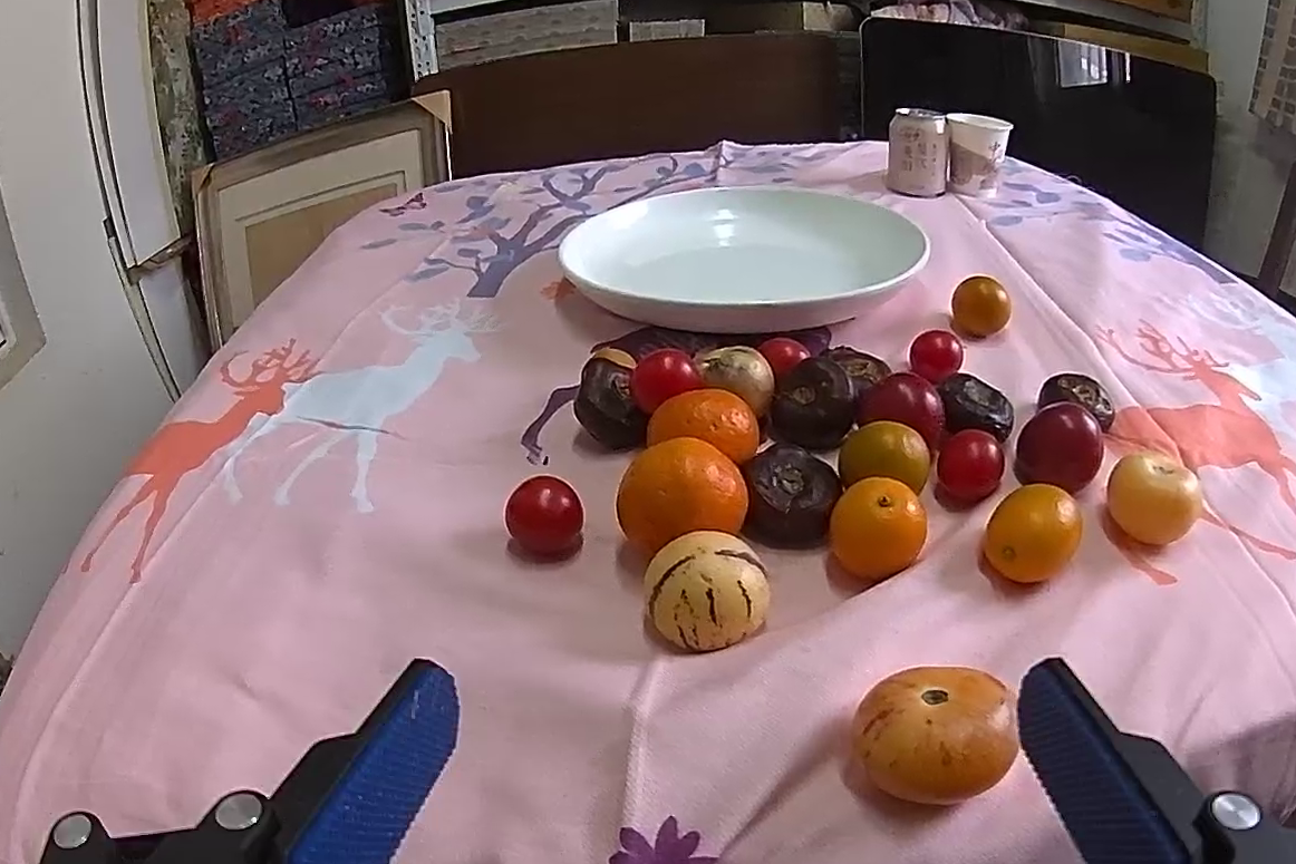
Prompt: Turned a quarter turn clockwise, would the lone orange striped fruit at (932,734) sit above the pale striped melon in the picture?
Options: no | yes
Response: no

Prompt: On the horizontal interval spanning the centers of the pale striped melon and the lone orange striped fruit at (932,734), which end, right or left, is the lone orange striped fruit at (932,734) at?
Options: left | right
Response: right

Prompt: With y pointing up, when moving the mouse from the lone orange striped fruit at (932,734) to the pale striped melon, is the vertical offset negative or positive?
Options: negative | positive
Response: positive

